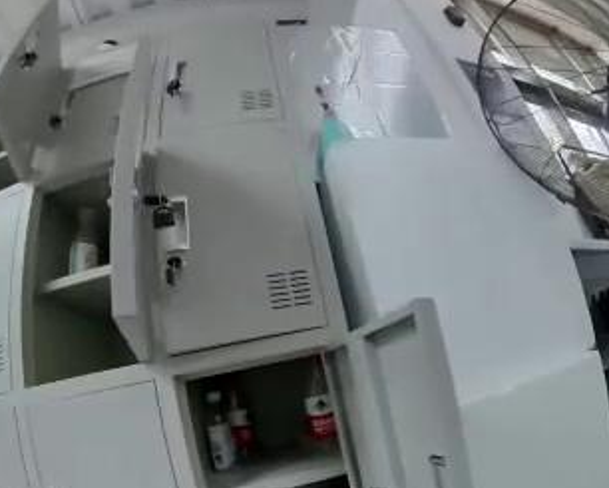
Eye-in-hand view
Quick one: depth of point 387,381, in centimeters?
30.4 centimeters, roughly.

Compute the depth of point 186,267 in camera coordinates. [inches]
19.5 inches.

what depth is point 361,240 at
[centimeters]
Somewhere near 48.7 centimeters.

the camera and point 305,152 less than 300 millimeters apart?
No.

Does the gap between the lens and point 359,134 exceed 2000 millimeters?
No.

